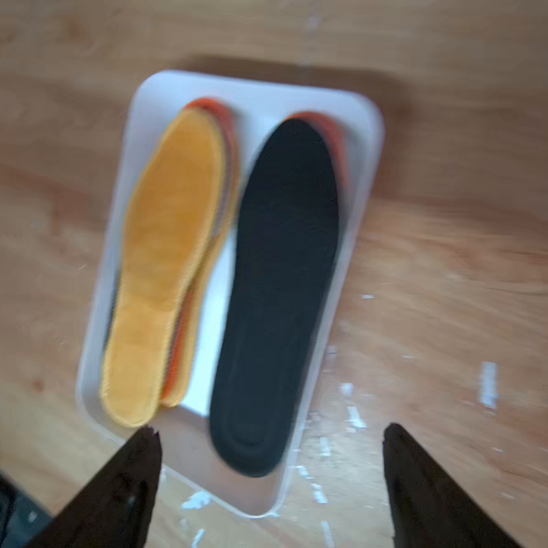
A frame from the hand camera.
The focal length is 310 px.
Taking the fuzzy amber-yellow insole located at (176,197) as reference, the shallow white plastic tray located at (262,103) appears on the right side in the photo.
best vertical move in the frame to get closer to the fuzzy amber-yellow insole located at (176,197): up
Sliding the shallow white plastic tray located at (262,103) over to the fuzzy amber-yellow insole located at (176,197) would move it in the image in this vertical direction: down.
